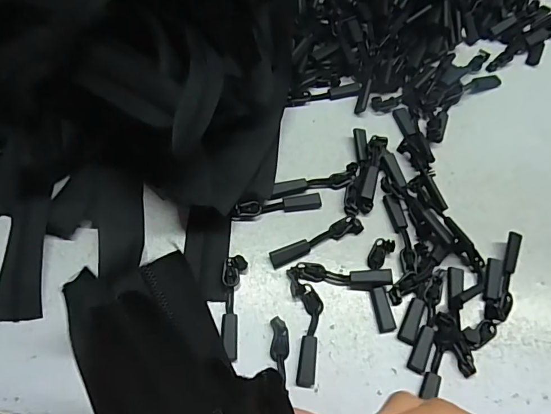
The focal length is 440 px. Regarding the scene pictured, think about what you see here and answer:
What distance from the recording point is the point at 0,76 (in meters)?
0.254

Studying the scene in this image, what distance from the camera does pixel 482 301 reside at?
25.1 cm

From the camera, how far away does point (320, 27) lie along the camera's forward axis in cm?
33.9

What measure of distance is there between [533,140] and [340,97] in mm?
138

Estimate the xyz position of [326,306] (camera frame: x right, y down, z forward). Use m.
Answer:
(0.029, 0.056, 0.247)

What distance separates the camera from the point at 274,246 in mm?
262

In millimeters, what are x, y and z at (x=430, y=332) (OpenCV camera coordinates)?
(84, 68, 237)

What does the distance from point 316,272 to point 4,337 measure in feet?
0.565

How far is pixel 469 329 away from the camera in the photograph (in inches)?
9.32

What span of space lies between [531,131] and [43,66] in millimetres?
320

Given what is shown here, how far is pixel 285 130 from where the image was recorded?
0.989ft

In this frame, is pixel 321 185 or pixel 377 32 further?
pixel 377 32

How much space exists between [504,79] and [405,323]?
207 millimetres

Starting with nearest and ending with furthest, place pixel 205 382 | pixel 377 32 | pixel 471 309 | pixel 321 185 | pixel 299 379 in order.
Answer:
pixel 205 382 < pixel 299 379 < pixel 471 309 < pixel 321 185 < pixel 377 32

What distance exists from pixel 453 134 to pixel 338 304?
0.148m

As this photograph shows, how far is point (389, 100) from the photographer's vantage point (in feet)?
1.017

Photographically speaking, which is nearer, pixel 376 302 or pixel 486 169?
pixel 376 302

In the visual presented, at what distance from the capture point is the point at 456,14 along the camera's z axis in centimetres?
33.4

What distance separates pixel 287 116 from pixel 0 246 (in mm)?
196

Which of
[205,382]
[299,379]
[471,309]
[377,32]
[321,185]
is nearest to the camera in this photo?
[205,382]

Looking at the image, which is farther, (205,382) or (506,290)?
(506,290)

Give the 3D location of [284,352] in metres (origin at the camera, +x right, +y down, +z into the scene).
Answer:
(0.005, 0.077, 0.232)

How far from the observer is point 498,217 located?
0.902 ft
